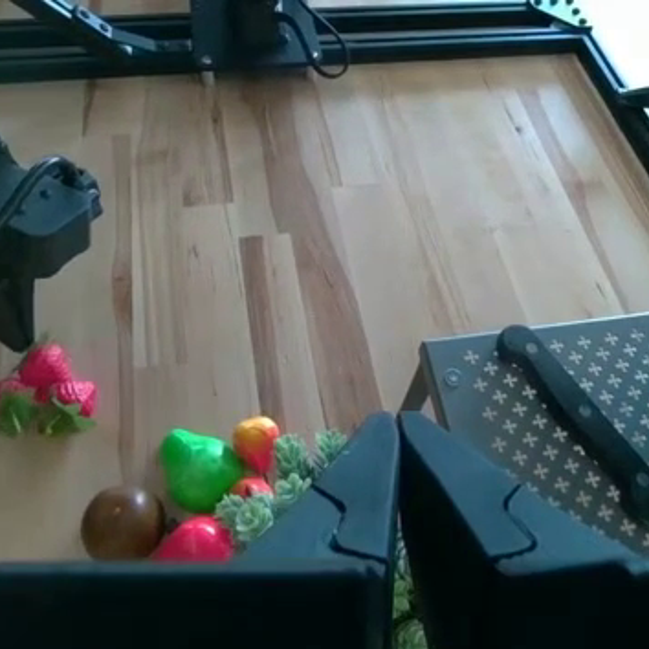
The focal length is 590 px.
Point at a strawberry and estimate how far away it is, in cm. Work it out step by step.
Pixel: (11, 409)
Edges: (0, 382), (20, 431)
Span in pixels = √((20 - 0)² + (431 - 382)²) = 53 px
Physical span ≈ 3.6 cm
Depth = focal length × physical span / span in pixels = 590 × 3.6 / 53 = 40.1 cm
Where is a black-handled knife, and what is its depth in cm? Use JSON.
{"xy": [648, 503], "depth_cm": 26.8}
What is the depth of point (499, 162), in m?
0.577
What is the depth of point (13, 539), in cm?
36.6
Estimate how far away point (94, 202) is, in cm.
34.6
